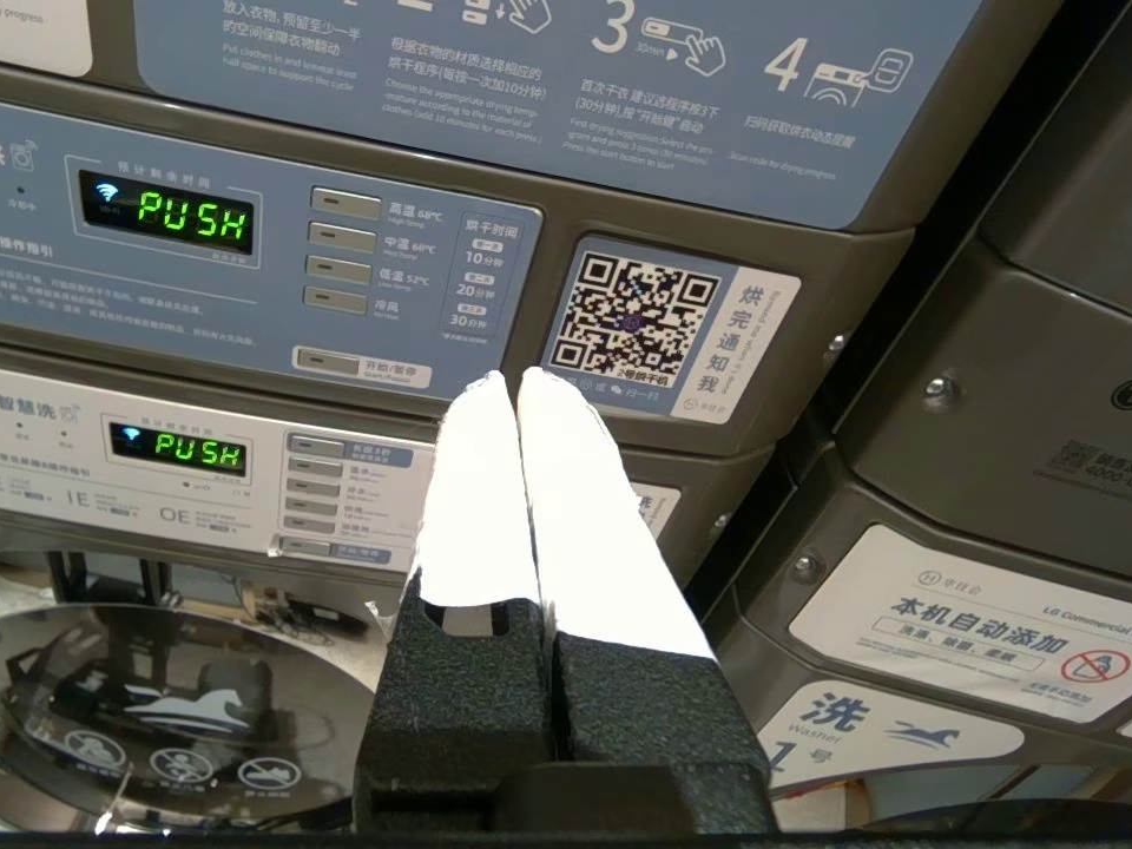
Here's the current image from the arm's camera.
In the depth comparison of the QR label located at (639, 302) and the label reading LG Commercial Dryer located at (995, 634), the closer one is the QR label.
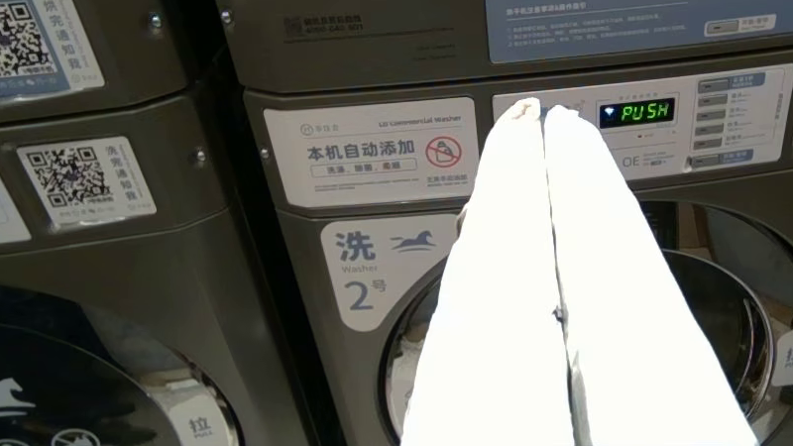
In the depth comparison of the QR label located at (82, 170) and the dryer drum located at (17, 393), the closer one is the QR label.
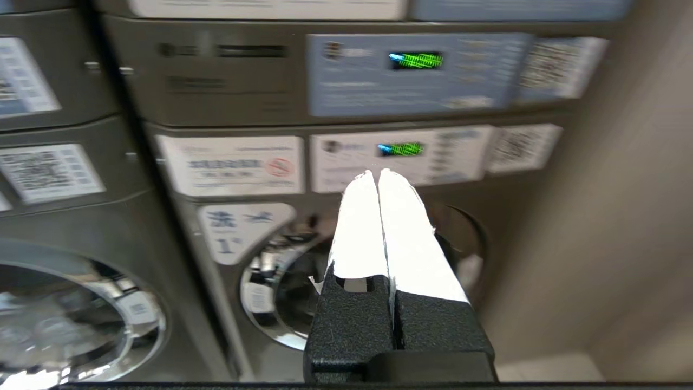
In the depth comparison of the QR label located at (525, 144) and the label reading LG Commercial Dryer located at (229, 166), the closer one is the label reading LG Commercial Dryer.
